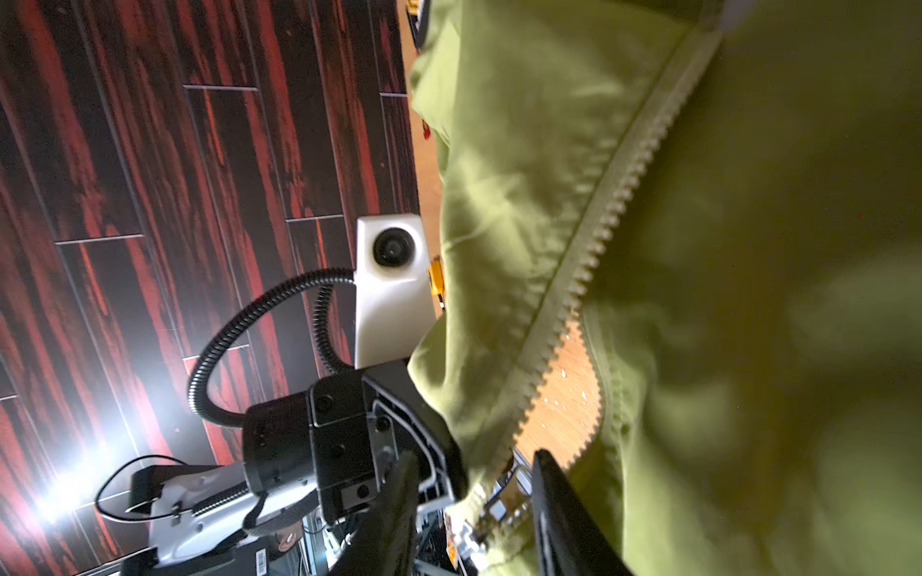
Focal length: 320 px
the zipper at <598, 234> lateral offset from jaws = Right 3 centimetres.
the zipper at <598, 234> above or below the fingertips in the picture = Above.
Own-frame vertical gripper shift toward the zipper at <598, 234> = Up.
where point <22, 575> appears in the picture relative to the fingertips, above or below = Below.
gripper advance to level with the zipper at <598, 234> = 2 centimetres.
